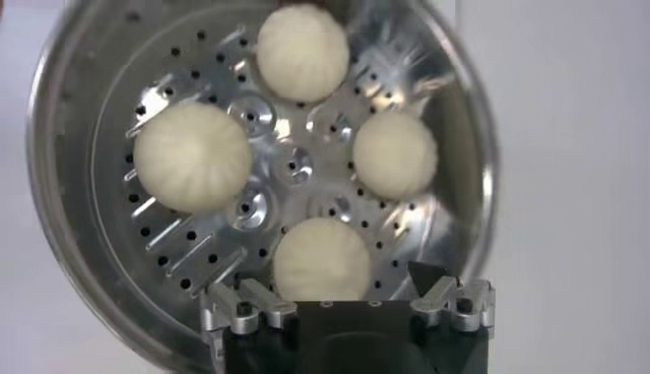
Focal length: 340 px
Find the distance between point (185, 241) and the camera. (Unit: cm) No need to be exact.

24

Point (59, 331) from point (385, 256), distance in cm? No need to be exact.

27

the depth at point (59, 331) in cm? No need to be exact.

26

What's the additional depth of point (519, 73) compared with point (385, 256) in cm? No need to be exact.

14

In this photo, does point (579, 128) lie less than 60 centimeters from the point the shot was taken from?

yes

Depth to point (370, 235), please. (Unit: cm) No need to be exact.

29

